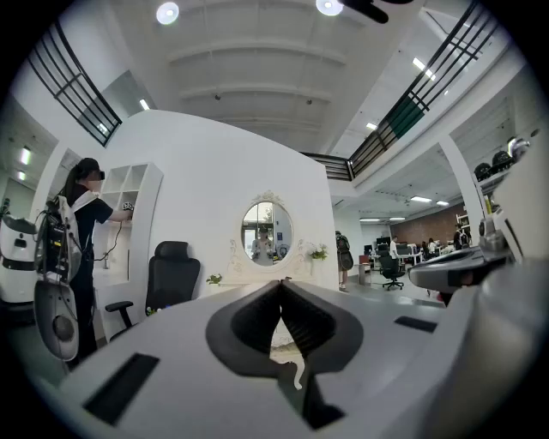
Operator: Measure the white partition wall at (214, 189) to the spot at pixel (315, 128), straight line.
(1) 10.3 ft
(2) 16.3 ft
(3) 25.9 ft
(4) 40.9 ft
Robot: (2) 16.3 ft
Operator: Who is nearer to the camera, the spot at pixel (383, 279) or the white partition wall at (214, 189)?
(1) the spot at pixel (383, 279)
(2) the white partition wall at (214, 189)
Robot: (2) the white partition wall at (214, 189)
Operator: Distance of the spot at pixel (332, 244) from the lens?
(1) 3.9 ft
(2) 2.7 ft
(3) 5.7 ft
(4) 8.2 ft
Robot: (1) 3.9 ft
